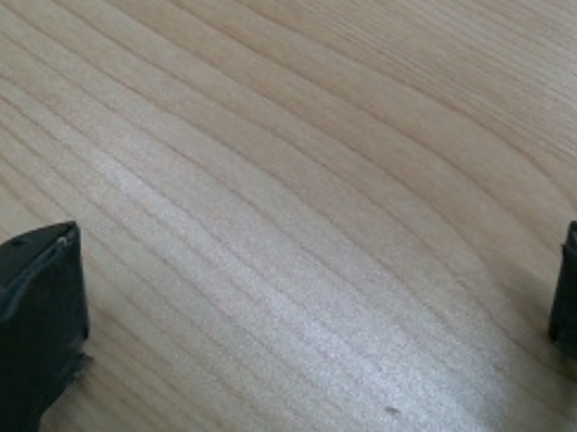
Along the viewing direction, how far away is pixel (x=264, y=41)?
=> I'd say 13.4 cm.
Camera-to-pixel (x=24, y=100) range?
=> 12.4 cm.
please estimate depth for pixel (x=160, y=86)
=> Roughly 12.6 cm from the viewpoint.
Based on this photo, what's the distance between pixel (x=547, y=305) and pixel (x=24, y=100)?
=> ~12.6 cm
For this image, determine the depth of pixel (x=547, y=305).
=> It's roughly 10.3 cm from the lens.
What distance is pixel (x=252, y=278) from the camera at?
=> I'd say 10.4 cm.
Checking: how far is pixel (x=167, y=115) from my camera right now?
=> Pixel (x=167, y=115) sits about 12.2 cm away.
